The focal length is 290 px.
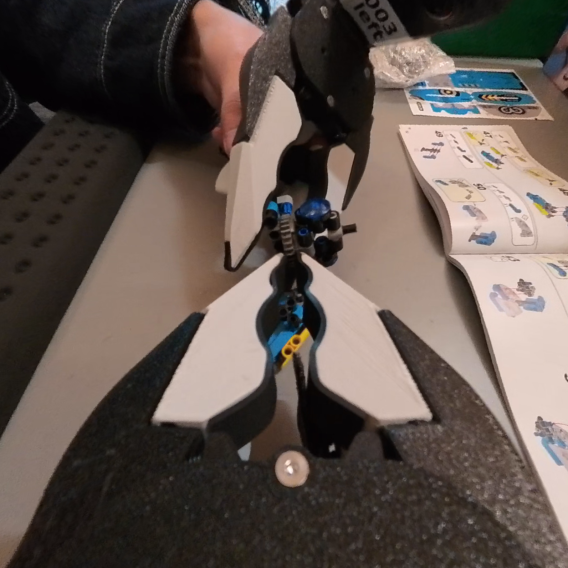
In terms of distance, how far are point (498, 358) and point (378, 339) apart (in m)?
0.144

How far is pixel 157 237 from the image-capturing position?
0.238 metres

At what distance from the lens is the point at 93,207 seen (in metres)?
0.233

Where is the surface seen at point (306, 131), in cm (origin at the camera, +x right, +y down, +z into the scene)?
(1.5, -10.0, 18.7)

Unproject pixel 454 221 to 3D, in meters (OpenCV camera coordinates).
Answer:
(0.134, -0.049, 0.220)

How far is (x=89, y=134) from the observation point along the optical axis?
0.275m

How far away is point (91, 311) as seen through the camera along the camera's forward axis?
0.664ft

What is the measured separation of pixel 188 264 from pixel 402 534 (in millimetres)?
209

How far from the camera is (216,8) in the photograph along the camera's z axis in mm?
219

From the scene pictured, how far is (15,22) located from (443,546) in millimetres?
407

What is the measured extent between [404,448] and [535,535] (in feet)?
0.072

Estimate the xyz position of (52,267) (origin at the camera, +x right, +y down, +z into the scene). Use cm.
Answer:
(-15.6, -1.1, 20.1)

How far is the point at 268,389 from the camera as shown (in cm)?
7.2

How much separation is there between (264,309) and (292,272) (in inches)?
1.89

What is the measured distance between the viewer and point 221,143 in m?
0.226

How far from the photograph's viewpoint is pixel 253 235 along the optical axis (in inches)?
5.96

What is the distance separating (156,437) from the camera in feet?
0.201
